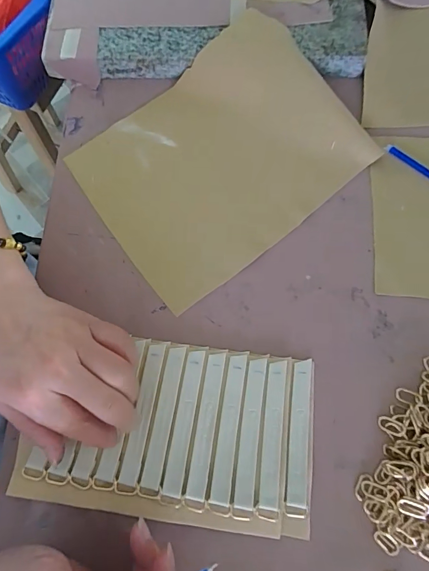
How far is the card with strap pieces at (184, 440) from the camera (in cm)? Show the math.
Edges: (18, 443), (312, 480)
True size ≈ 21.6 cm
Apparent size = √((312 - 18)² + (480 - 443)²) = 296 px
Focal length ≈ 370 px
Depth = focal length × true size / apparent size = 370 × 21.6 / 296 = 27.0 cm
